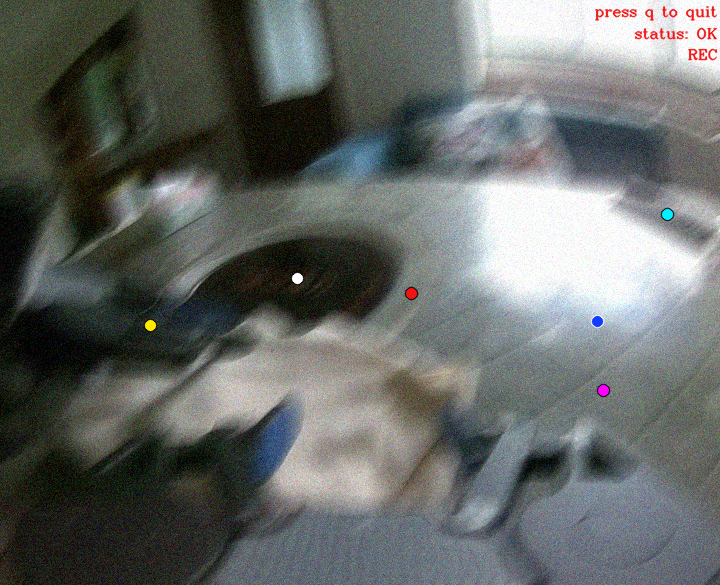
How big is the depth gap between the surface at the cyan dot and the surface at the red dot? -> about 0.051 m
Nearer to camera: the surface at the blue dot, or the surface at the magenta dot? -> the surface at the magenta dot
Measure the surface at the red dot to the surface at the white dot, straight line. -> about 0.122 m
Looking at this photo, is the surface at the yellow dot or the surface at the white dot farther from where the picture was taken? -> the surface at the white dot
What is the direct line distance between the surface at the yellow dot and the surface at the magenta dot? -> about 0.273 m
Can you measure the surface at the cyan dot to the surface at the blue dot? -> about 0.297 m
